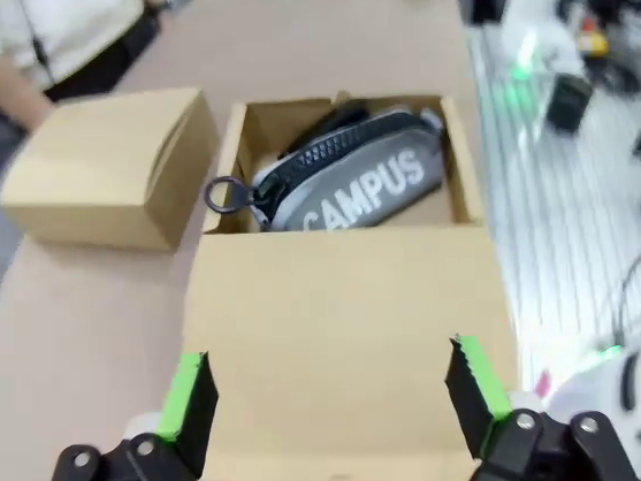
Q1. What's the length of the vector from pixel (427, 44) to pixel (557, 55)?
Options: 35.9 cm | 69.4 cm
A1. 35.9 cm

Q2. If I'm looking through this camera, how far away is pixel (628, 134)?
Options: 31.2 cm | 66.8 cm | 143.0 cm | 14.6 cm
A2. 66.8 cm

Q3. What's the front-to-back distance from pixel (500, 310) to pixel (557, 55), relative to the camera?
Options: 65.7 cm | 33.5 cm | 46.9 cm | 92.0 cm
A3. 46.9 cm

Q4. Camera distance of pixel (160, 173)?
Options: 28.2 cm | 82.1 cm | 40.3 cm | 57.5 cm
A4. 40.3 cm

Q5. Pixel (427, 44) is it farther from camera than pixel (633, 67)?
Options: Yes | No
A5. No

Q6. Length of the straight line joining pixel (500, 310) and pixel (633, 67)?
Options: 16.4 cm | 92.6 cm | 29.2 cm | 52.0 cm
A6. 92.6 cm

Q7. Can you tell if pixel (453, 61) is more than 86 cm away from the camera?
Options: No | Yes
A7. No

